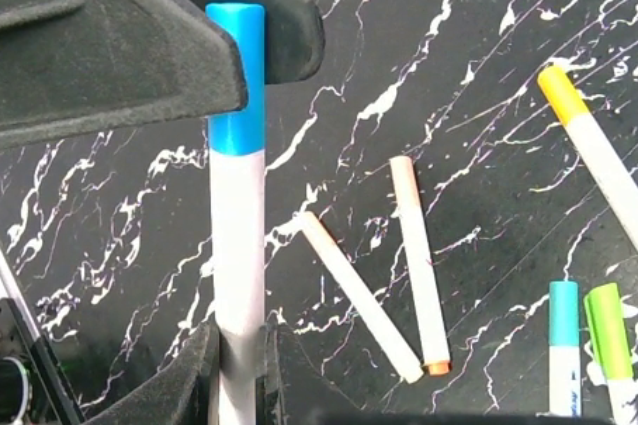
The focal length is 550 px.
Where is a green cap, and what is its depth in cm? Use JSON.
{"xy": [602, 303], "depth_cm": 24.5}
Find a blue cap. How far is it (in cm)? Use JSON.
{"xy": [564, 292], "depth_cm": 25.6}
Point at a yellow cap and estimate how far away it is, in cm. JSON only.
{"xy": [564, 99], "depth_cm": 26.5}
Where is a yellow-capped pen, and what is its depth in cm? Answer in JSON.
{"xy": [635, 216], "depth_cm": 24.4}
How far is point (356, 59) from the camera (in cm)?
34.9
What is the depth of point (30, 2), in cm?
10.9
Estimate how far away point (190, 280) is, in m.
0.41
